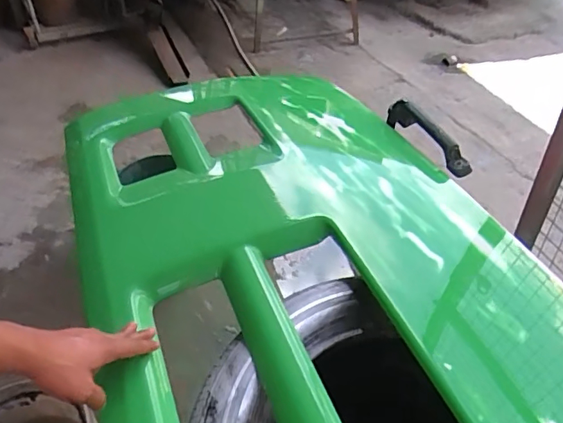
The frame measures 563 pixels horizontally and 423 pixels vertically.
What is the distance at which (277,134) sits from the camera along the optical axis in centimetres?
101.1

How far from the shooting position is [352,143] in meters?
1.077

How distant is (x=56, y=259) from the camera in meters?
1.747

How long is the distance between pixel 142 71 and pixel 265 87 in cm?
165.0

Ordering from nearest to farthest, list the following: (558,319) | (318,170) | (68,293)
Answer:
(318,170)
(558,319)
(68,293)

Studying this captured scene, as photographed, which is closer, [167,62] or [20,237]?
[20,237]

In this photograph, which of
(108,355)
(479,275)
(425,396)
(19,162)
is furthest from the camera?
(19,162)

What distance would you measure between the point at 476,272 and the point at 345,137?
50.1 cm

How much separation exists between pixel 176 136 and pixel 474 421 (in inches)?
30.29

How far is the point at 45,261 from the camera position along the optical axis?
1740 mm

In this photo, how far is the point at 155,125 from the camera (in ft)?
3.619

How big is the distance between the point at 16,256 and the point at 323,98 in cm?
121.0

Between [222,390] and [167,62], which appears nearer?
[222,390]

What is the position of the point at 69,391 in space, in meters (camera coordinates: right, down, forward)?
(-0.218, 0.184, 0.513)

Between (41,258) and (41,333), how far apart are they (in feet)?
4.449

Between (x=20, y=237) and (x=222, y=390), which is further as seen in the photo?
(x=20, y=237)

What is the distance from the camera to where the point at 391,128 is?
1.099 metres

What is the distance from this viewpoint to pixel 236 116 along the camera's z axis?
226.3 cm

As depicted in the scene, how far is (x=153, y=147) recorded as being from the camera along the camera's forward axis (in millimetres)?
2159

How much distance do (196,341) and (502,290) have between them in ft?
2.777

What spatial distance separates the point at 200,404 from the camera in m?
0.619

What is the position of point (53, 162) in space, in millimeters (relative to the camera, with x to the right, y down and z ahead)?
(-973, -210, 2130)

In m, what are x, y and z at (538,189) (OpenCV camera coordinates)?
(0.659, -0.055, 1.280)
